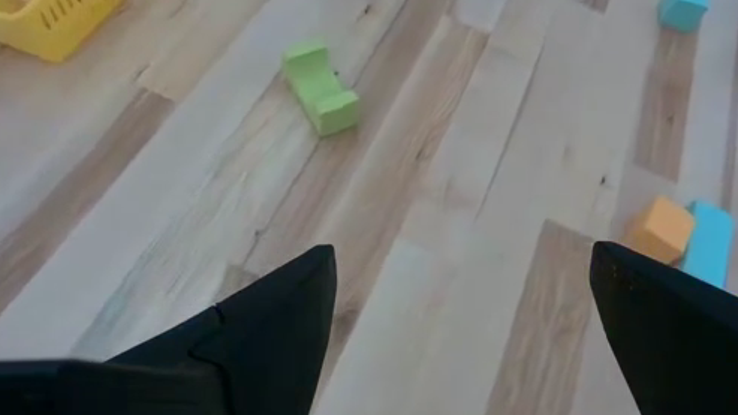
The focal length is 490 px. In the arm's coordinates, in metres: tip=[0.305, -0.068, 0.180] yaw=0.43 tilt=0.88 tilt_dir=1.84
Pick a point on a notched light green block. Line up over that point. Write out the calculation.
Notched light green block: pixel (330, 102)
Spot straight below the gripper: (377, 381)
Gap right in the image ≈ -0.041 m
Gap up in the image ≈ 0.167 m
Image right, in the arm's axes = (cos(yaw), sin(yaw)) = (cos(0.43), sin(0.43)) = (0.909, 0.417)
Image up, in the arm's axes = (-sin(yaw), cos(yaw)) = (-0.417, 0.909)
Move = gap right × image right + gap up × image up = -0.041 × (0.909, 0.417) + 0.167 × (-0.417, 0.909) = (-0.107, 0.135) m
New position = tip + move = (0.305, -0.068) + (-0.107, 0.135) = (0.198, 0.067) m
Distance to move = √((-0.107)² + 0.135²) = 0.172 m
Lined up to begin with (within 0.02 m)? 0.172 ≥ 0.02, so no
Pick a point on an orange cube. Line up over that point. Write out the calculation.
Orange cube: pixel (662, 226)
Spot straight below the gripper: (377, 381)
Gap right in the image ≈ 0.177 m
Gap up in the image ≈ 0.091 m
Image right, in the arm's axes = (cos(yaw), sin(yaw)) = (cos(0.43), sin(0.43)) = (0.909, 0.417)
Image up, in the arm's axes = (-sin(yaw), cos(yaw)) = (-0.417, 0.909)
Move = gap right × image right + gap up × image up = 0.177 × (0.909, 0.417) + 0.091 × (-0.417, 0.909) = (0.123, 0.157) m
New position = tip + move = (0.305, -0.068) + (0.123, 0.157) = (0.428, 0.089) m
Distance to move = √(0.123² + 0.157²) = 0.199 m
Lined up to begin with (within 0.02 m)? 0.199 ≥ 0.02, so no
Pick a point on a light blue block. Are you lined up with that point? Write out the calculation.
Light blue block: pixel (681, 9)
Spot straight below the gripper: (377, 381)
Gap right in the image ≈ 0.261 m
Gap up in the image ≈ 0.312 m
Image right, in the arm's axes = (cos(yaw), sin(yaw)) = (cos(0.43), sin(0.43)) = (0.909, 0.417)
Image up, in the arm's axes = (-sin(yaw), cos(yaw)) = (-0.417, 0.909)
Move = gap right × image right + gap up × image up = 0.261 × (0.909, 0.417) + 0.312 × (-0.417, 0.909) = (0.107, 0.392) m
New position = tip + move = (0.305, -0.068) + (0.107, 0.392) = (0.412, 0.324) m
Distance to move = √(0.107² + 0.392²) = 0.406 m
Lined up (within 0.02 m)? 0.406 ≥ 0.02, so no
